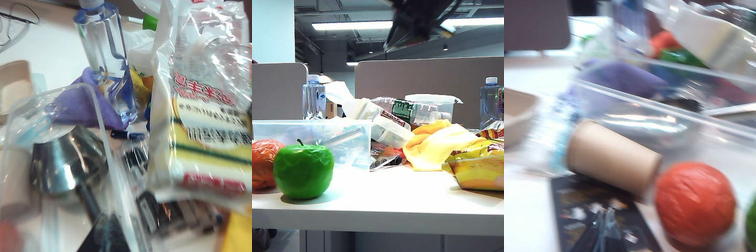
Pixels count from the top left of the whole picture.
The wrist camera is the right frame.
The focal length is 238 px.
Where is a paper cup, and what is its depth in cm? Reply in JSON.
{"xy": [611, 158], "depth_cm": 26.1}
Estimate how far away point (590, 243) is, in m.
0.08
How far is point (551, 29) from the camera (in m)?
0.67
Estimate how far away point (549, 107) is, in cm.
40.5
